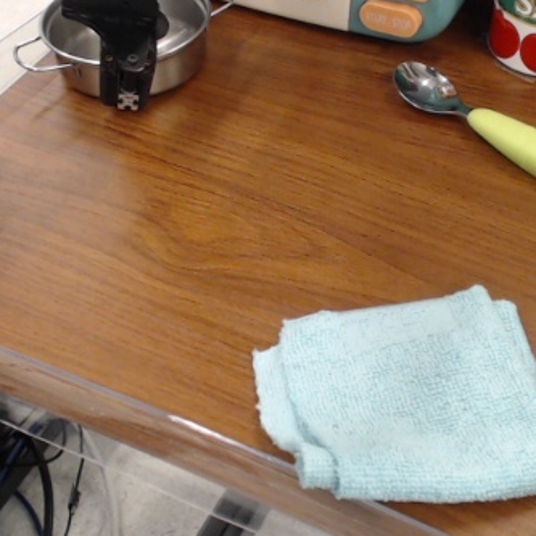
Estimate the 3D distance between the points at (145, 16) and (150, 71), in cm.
3.1
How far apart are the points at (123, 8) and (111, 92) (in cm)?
5.7
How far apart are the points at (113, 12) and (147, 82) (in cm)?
4.4
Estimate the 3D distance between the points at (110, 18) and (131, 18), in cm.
1.1
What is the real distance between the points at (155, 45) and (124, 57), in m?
0.039
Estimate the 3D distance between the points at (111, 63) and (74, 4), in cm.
3.7
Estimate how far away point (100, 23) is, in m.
0.498
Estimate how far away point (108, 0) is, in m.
0.494
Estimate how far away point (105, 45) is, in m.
0.511
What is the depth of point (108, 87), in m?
0.530
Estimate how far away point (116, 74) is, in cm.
52.1
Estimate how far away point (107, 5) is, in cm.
49.6
